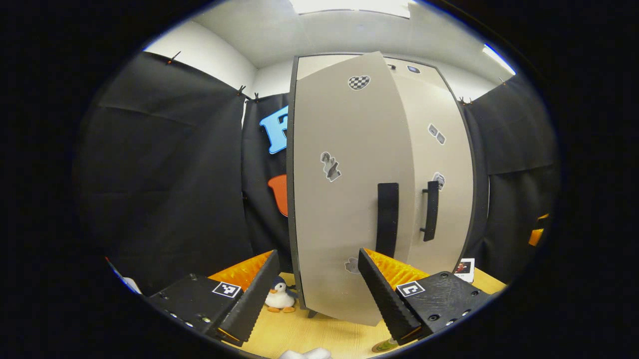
What's the depth of the spot at (x=298, y=231) in this frame?
=> 0.345 m.
For the spot at (x=371, y=198) and the spot at (x=234, y=204), whose distance to the camera is larger?
=> The spot at (x=234, y=204).
How far is the spot at (x=297, y=270) from where the picture was taken?
=> 0.349 m.
